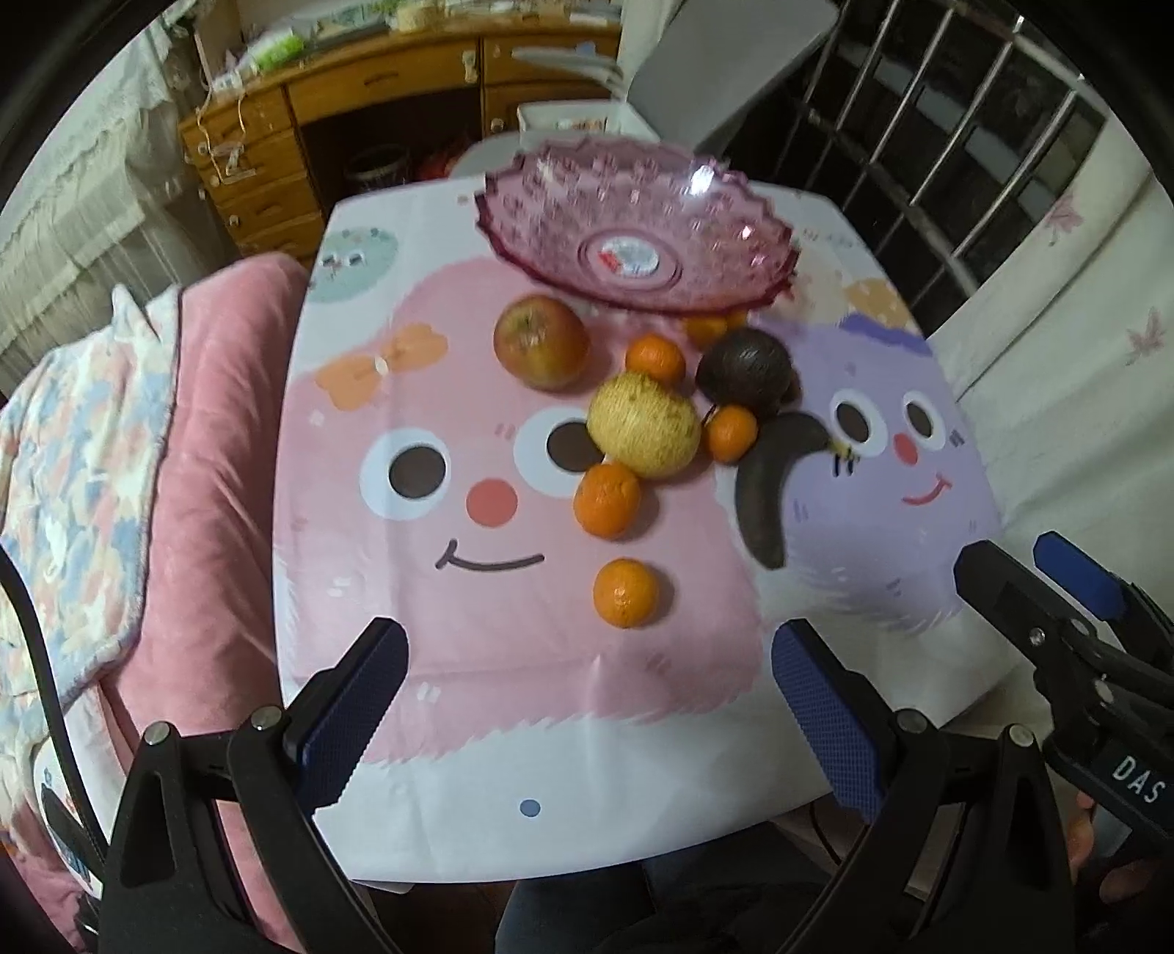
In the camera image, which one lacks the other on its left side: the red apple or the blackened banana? The red apple.
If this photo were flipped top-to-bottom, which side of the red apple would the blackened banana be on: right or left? Right.
